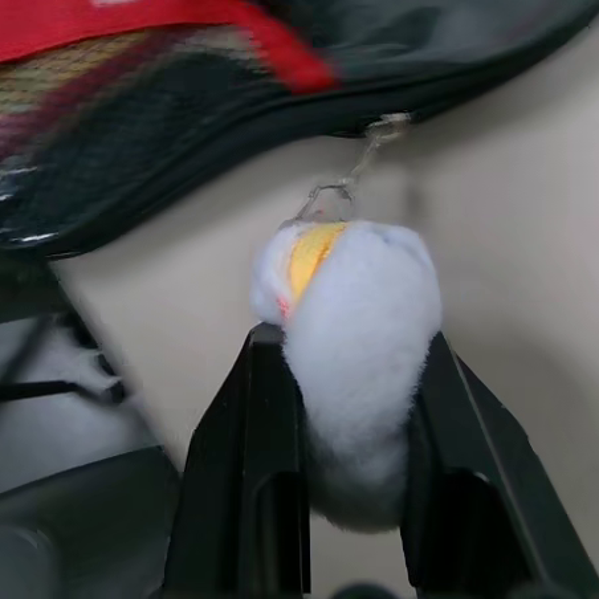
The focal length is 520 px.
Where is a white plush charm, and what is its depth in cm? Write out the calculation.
Position in the image: (349, 288)
Endpoints: (347, 223), (347, 528)
Size in the image = 528 - 223 = 305 px
Real size ≈ 4.2 cm
Distance from the camera = focal length · real size / size in the image = 520 · 4.2 / 305 = 7.2 cm
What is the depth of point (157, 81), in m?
0.165
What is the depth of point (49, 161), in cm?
16.8
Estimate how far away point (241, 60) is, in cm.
16.3
